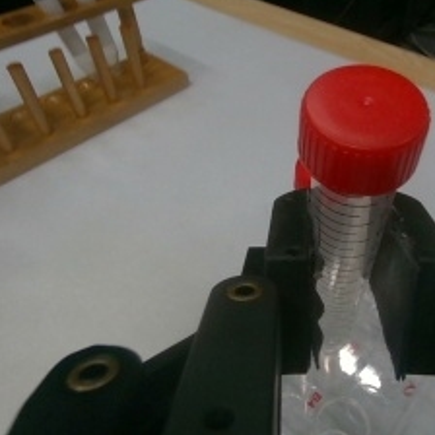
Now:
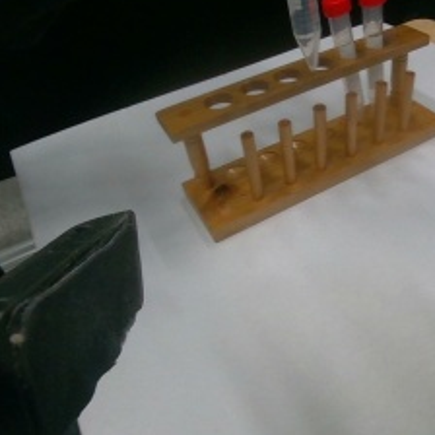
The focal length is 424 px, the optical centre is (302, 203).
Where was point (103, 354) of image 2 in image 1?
on the gripper
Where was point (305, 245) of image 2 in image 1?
[26, 214]
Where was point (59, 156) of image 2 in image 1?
out of view
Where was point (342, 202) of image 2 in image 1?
[74, 166]
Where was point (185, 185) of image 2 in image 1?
out of view
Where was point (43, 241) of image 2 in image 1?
out of view
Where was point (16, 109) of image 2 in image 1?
out of view
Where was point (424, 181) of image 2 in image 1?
[162, 134]
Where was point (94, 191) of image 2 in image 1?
out of view
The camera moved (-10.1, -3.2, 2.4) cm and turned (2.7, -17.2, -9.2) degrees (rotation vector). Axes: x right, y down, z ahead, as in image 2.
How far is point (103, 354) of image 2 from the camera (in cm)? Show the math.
In image 1: it moves with the camera, so can't triangulate
Depth by eye: about 7.3 cm
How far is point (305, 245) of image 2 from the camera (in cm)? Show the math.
In image 1: (26, 214)
Lens distortion: small
With the camera's turn undone = (26, 214) rotated by (-2.7, 17.2, 9.2) degrees = (181, 202)
Shift in x = 181 - 305 = -124 px
Pixels from centre = 181 - 302 = -121 px
Depth = (focal length * move right - pixels from centre * move ahead) / shift = (424 * (-10.1) - (-121) * 2.4) / (-124) = (-4282.4 - (-290.4)) / (-124) = -3992 / (-124) = 32.2 cm
